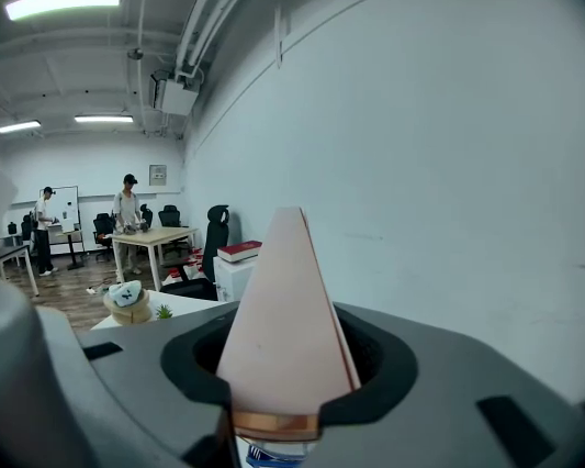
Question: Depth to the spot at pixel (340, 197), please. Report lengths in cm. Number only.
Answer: 63.5

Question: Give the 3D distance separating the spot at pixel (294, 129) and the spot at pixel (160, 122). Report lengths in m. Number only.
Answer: 4.488

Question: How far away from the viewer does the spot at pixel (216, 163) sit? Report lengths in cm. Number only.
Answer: 171.6

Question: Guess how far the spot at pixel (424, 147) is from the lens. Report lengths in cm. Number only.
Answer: 38.2

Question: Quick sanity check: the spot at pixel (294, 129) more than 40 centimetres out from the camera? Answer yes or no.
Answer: Yes.

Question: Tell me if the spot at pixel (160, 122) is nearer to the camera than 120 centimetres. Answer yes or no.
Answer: No.

